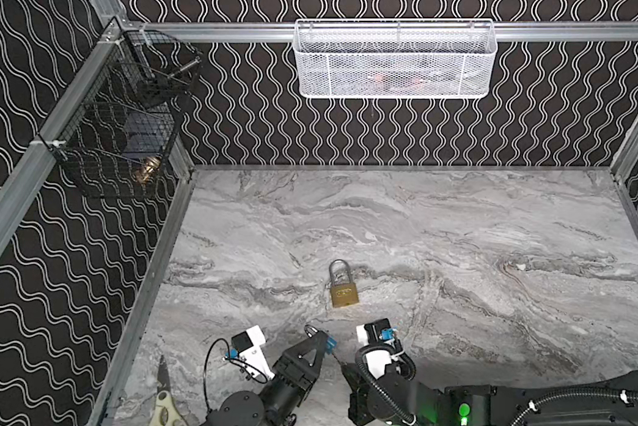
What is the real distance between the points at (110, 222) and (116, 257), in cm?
7.6
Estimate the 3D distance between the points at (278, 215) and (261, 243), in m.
0.087
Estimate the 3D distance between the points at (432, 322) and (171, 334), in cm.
54.0
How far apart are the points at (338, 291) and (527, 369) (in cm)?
41.3
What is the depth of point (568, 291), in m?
1.000
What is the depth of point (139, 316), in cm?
101.2
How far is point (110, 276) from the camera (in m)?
0.930
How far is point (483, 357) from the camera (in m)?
0.914
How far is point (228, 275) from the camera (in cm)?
102.7
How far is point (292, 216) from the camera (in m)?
1.130
